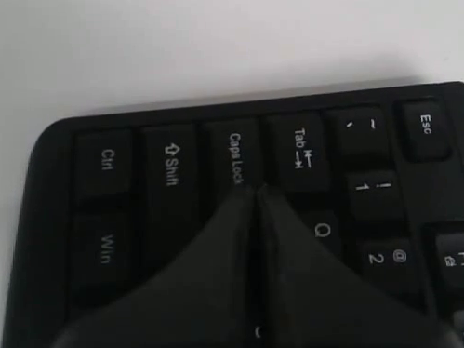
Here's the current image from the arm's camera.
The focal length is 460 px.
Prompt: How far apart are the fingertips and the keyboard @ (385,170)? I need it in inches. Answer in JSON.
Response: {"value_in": 1.7}

